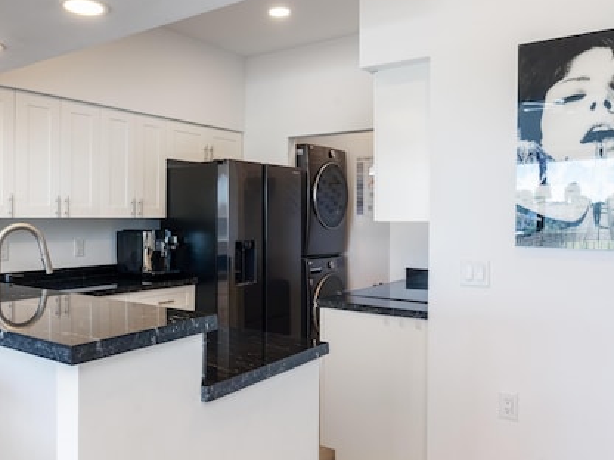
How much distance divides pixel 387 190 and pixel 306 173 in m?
1.66

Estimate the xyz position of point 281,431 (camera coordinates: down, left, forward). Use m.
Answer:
(0.63, 0.08, 1.70)

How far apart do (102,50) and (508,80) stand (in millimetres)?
2438

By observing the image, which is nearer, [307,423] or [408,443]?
[307,423]

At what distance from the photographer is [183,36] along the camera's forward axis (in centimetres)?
398

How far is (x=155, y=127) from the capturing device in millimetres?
3815

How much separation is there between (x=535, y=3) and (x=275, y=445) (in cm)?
195

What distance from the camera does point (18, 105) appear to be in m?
2.91

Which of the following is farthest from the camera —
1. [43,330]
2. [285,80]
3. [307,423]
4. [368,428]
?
[285,80]

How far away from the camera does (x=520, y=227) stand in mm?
2269

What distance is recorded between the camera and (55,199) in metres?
3.14

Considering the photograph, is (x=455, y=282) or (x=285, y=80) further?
(x=285, y=80)

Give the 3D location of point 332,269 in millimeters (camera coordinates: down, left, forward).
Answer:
(322, -204, 4554)

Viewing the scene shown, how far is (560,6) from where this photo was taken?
2192mm

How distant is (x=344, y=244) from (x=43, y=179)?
2607 millimetres

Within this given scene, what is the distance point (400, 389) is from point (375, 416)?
0.67ft

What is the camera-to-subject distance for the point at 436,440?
2525 millimetres

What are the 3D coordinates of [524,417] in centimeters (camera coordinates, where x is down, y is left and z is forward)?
(76, -87, 232)

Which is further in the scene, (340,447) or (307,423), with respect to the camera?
(340,447)

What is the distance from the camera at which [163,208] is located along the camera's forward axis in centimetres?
389

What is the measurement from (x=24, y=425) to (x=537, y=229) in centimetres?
193

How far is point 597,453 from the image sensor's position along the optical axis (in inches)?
86.0

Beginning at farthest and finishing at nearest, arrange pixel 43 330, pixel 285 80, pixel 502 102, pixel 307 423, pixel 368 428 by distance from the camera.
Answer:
pixel 285 80, pixel 368 428, pixel 502 102, pixel 307 423, pixel 43 330
